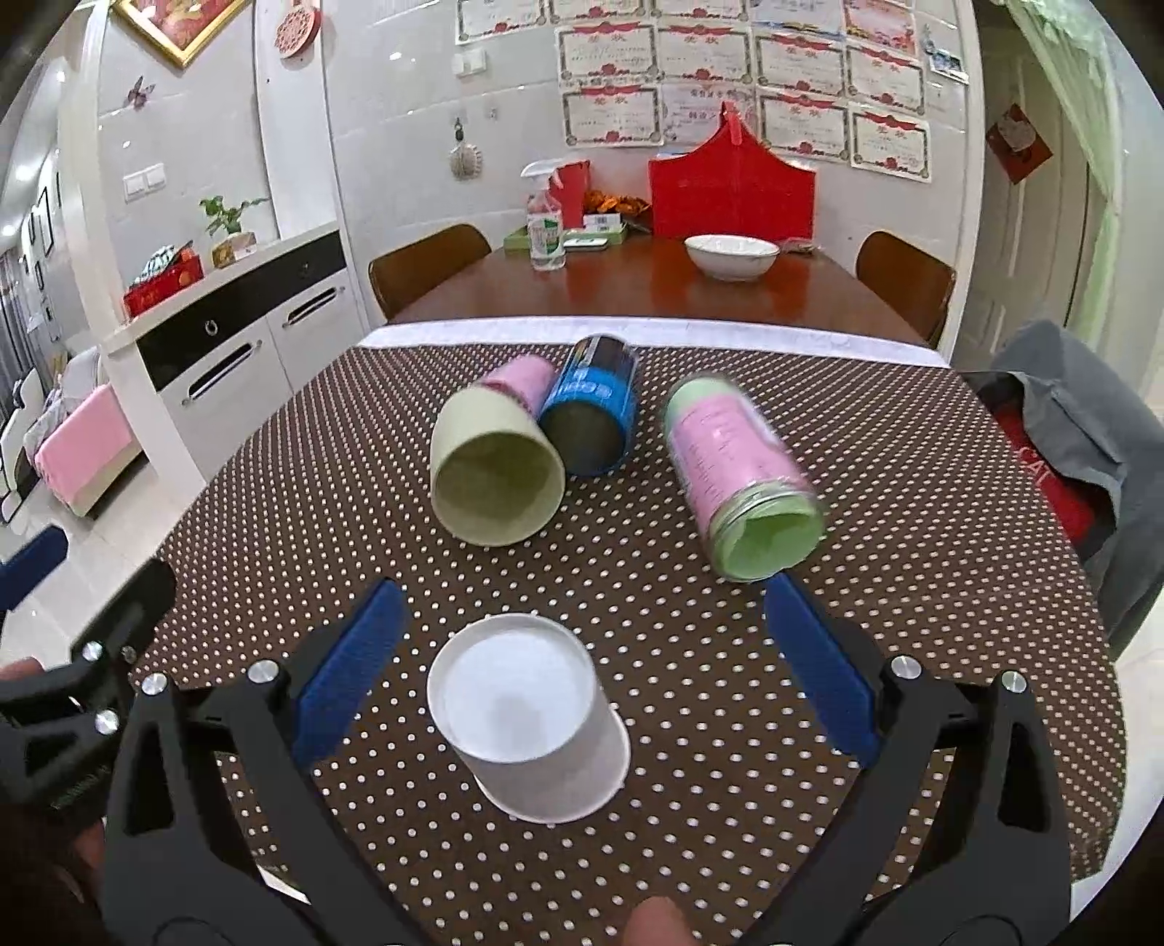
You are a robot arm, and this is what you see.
Prompt: Hauling the pink-labelled jar over to the pale green cup at column 495, row 477, which side of the pink-labelled jar is the leading side, right or left?
Response: left

Prompt: In a photo editor, should I drag the pink-labelled jar left or right to bring it horizontally closer to the pink cup at column 521, row 383?
Response: left

Prompt: Which of the pale green cup at column 495, row 477 or the white cup at column 528, row 717 could a straight wire from the camera reach only using the longer length?
Response: the pale green cup

Prompt: Would the pink-labelled jar lead if the white cup at column 528, row 717 and the pink-labelled jar got reeled in toward the camera together?
Response: no

